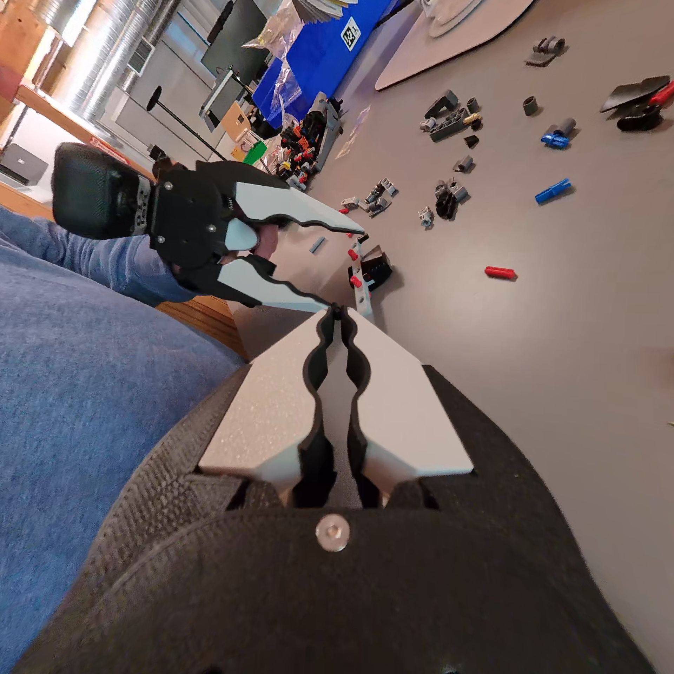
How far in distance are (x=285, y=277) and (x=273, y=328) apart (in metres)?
0.076

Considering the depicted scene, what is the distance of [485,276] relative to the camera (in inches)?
6.52

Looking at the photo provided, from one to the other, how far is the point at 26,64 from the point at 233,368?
575.8 centimetres

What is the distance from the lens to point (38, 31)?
10.855 ft

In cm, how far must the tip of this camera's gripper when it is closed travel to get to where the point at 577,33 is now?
25.8

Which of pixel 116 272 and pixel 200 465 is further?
pixel 116 272

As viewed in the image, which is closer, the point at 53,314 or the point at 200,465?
the point at 200,465

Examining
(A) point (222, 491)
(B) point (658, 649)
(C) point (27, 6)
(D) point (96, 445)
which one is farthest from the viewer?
(C) point (27, 6)

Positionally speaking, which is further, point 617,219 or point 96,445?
point 96,445

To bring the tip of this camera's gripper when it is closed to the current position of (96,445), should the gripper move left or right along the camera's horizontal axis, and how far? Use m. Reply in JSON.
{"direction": "left", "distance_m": 0.132}

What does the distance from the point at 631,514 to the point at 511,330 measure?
0.262 feet

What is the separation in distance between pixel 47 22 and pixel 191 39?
113.40 inches

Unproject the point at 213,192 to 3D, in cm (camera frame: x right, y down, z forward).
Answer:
(-9.3, -10.8, 21.3)

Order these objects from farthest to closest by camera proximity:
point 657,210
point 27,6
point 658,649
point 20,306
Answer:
point 27,6, point 20,306, point 657,210, point 658,649

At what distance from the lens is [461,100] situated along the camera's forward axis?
25.6 centimetres

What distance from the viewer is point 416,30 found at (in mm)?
392

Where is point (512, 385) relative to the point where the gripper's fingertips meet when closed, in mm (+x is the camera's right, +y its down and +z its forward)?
(82, 37, -20)

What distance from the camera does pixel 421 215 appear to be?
8.51 inches

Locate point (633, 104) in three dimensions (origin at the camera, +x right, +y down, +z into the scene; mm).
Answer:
(153, -120, 146)

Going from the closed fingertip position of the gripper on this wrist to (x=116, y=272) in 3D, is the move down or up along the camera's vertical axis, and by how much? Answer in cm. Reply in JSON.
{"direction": "up", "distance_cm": 5.9}

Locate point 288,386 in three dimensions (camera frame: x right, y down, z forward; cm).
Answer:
(-1.5, 1.5, 8.5)

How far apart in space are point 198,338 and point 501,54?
1.230 ft

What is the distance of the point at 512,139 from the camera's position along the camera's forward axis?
0.195 metres

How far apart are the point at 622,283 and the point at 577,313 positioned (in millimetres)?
19

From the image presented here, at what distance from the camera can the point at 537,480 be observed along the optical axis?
62mm

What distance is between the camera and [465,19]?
307 millimetres

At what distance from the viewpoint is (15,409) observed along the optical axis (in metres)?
0.143
